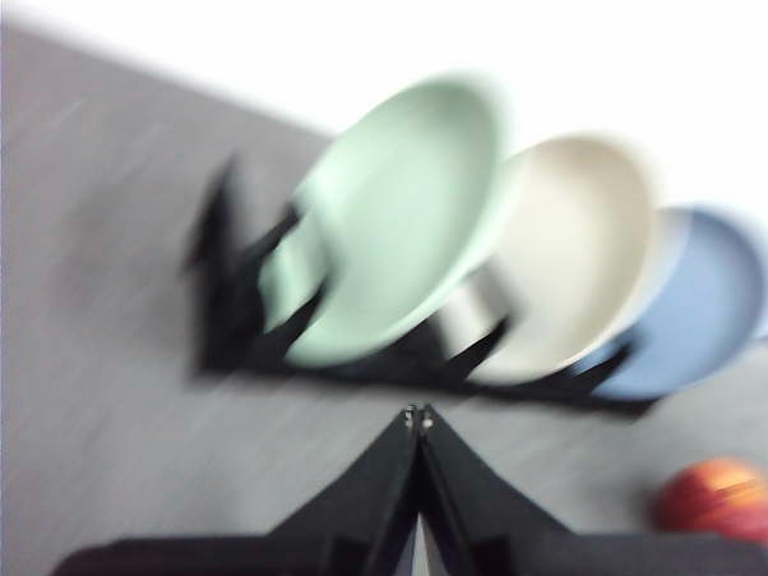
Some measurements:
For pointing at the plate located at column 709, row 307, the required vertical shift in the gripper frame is down.
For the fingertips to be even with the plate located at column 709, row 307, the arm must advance 34.6 centimeters.
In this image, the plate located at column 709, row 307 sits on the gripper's right.
